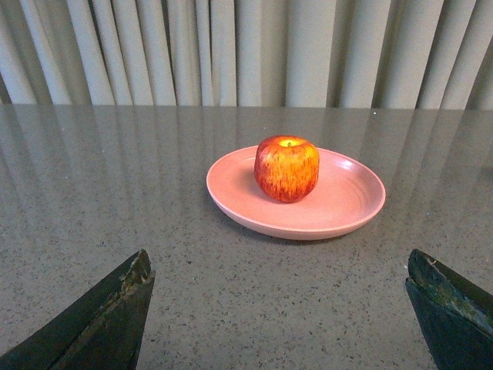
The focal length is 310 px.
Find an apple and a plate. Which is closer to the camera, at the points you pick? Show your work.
Apple: at (286, 165), depth ≈ 30.4 cm
Plate: at (347, 198), depth ≈ 34.6 cm
Comparison: 30.4 < 34.6
Closer: apple
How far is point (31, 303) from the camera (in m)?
0.225
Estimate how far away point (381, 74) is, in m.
0.703
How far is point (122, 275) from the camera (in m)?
0.082
